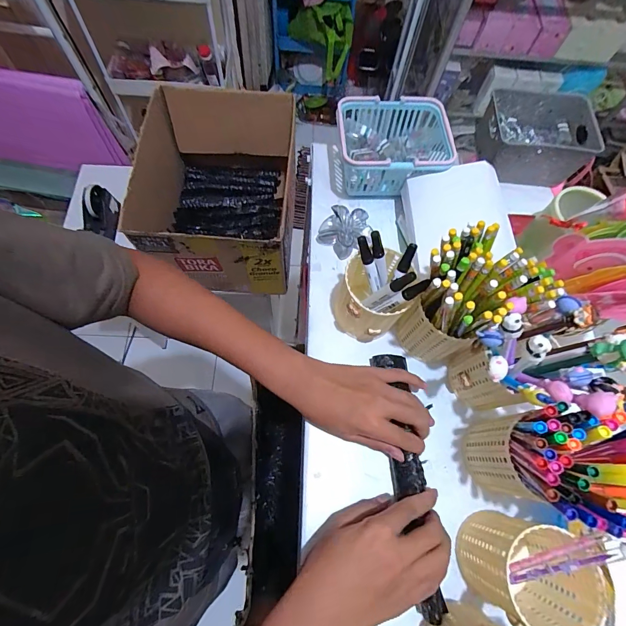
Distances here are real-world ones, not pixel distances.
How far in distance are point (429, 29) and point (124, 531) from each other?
1.92 meters

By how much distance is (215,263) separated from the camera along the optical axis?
2.480 ft

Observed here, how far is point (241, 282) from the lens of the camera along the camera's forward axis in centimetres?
83.5

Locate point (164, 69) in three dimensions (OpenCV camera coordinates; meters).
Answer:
(-0.410, -0.671, 0.971)

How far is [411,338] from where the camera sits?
1.421 ft

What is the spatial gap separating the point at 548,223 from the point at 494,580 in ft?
1.30

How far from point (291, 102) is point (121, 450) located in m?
0.78

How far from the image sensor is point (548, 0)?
1.11 m

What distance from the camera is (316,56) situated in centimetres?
176.5

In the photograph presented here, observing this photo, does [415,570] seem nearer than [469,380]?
Yes

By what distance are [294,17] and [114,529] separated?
1997 mm

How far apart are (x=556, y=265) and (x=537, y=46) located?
1.21m

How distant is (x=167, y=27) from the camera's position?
0.86 metres

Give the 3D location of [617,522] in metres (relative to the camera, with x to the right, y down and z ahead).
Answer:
(0.228, 0.157, 0.263)

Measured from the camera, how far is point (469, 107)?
135.9 centimetres

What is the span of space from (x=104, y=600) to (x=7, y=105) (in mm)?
1310

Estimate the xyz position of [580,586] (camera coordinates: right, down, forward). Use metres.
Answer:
(0.243, 0.249, 0.320)

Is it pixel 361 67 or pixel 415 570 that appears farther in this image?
pixel 361 67

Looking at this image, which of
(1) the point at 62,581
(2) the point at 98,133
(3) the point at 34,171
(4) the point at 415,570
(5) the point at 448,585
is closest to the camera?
(1) the point at 62,581

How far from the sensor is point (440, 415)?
0.43m

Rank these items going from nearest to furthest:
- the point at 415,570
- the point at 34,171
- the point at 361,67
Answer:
the point at 415,570 < the point at 34,171 < the point at 361,67

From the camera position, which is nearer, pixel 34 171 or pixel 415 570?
pixel 415 570

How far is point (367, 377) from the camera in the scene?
396 mm
